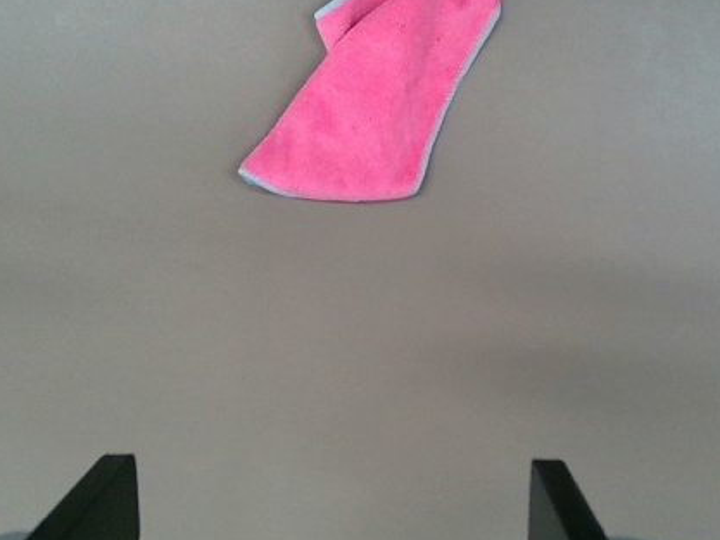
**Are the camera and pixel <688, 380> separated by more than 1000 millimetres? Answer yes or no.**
no

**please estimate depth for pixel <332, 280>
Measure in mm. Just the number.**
591

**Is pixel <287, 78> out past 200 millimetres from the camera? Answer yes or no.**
yes

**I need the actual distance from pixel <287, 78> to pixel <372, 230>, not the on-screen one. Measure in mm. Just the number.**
146

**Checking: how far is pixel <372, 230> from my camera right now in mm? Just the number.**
580

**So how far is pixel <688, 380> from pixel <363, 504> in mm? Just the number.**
326

